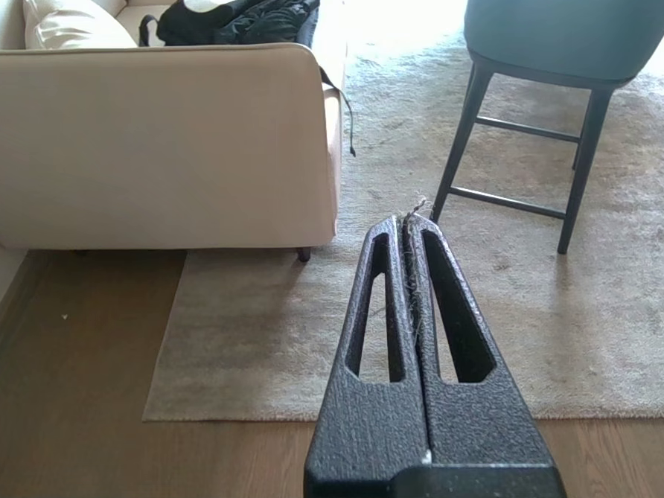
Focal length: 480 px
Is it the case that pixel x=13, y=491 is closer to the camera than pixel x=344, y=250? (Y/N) Y
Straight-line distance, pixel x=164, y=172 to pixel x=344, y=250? 53.0 cm
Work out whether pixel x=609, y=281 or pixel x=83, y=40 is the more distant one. pixel x=609, y=281
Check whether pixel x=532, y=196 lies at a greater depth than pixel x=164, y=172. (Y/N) Y
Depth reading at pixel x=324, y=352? 115.0 cm
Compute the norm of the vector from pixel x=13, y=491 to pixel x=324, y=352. 69.2 cm
